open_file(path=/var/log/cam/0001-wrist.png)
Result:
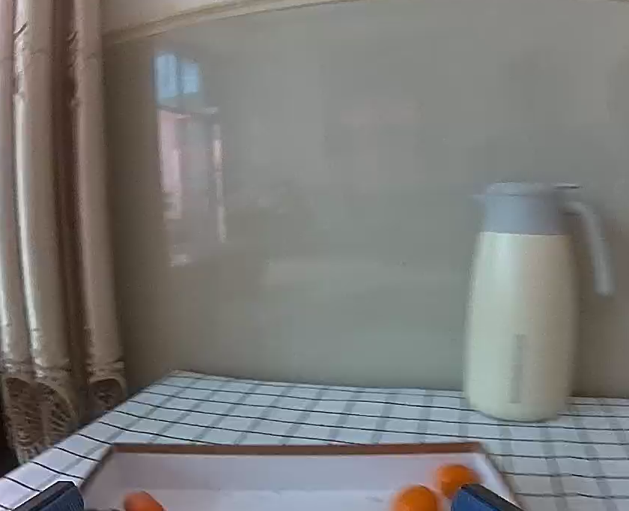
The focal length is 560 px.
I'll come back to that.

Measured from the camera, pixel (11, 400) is 75.0 cm away.
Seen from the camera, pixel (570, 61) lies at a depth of 66.1 cm.
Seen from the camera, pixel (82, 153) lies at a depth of 76.0 cm.
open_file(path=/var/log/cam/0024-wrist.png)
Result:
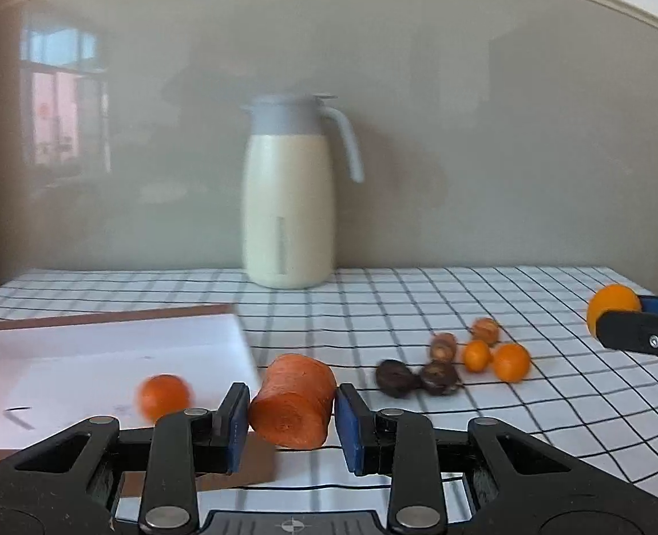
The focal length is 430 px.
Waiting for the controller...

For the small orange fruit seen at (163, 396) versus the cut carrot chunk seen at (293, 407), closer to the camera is the cut carrot chunk.
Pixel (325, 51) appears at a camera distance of 61.9 cm.
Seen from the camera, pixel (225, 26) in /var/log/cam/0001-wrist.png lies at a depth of 78.5 cm.
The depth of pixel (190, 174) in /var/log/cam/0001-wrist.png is 81.5 cm.
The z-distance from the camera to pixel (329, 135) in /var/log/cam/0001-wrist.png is 75.7 cm.
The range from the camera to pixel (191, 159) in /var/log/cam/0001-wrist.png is 81.3 cm.
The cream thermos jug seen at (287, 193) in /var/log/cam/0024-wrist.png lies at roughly 56.3 cm from the camera.
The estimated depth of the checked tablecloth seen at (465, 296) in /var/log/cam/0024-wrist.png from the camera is 59.1 cm.
